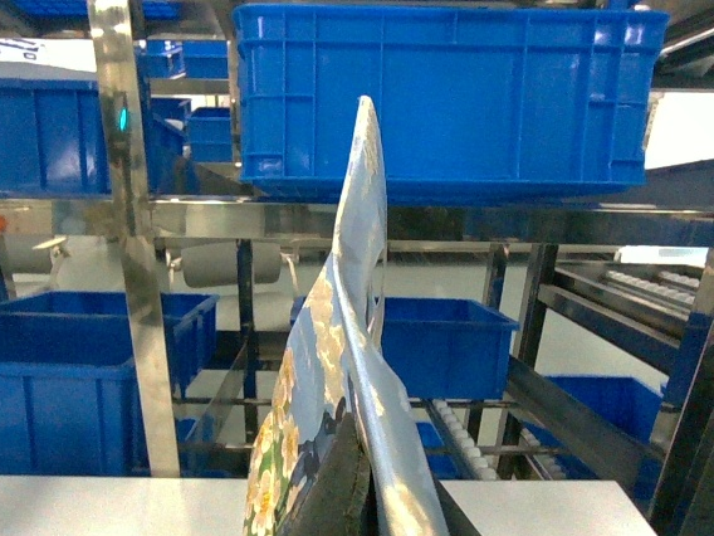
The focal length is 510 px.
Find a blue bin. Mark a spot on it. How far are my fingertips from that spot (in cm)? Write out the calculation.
Where the fingertips would meet: at (368, 427), depth ≈ 10.1 cm
Blue bin: at (505, 106), depth ≈ 49.3 cm
Forward = object depth - fingertip depth = 49.3 - 10.1 = 39.2 cm
Right of the fingertips ≈ 17.0 cm
Down from the fingertips ≈ -22.7 cm
Straight-line distance = √(forward² + right² + down²) = √(39.2² + 17.0² + (-22.7)²) = 48.4 cm
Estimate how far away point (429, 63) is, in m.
0.483
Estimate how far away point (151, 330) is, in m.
0.564
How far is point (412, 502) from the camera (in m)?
0.073
